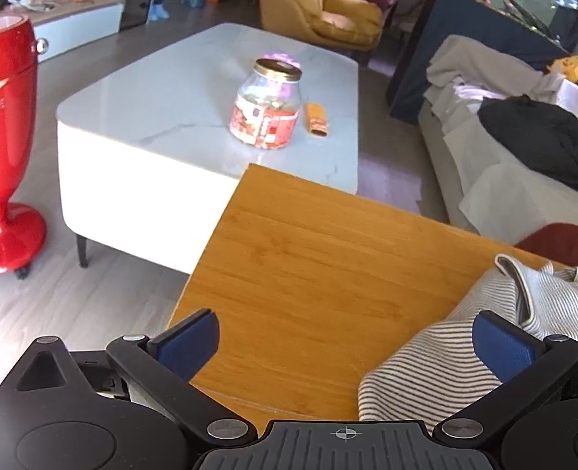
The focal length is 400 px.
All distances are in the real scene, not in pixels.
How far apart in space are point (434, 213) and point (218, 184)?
1093 millimetres

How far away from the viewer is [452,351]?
0.240 meters

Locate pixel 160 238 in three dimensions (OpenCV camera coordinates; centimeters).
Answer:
(-23.2, 0.8, 69.6)

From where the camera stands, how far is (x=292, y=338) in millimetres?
256

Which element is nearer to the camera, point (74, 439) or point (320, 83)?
point (74, 439)

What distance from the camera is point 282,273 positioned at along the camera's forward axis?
0.990 feet

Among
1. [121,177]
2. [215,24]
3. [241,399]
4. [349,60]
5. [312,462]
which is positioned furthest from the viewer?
[215,24]

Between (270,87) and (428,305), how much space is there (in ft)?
1.494

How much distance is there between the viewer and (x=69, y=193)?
0.670 metres

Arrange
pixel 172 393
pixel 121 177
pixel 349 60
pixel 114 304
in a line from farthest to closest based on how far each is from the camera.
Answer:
pixel 349 60 → pixel 114 304 → pixel 121 177 → pixel 172 393

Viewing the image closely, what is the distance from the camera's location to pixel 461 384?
0.718 ft

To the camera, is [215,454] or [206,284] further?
[206,284]

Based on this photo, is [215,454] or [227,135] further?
[227,135]

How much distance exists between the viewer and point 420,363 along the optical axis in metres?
0.232

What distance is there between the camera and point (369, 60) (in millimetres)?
3069

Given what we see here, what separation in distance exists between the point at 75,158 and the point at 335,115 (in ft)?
1.912

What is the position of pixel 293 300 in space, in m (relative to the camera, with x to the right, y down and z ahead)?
(0.003, 0.047, 0.282)

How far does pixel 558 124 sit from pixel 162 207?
1157 millimetres

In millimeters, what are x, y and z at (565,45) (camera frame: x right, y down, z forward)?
(1656, -1162, 1796)

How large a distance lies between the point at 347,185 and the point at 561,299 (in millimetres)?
411

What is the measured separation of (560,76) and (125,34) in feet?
8.708

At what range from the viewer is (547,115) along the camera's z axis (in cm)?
106.9

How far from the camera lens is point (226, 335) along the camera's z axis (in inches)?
9.63
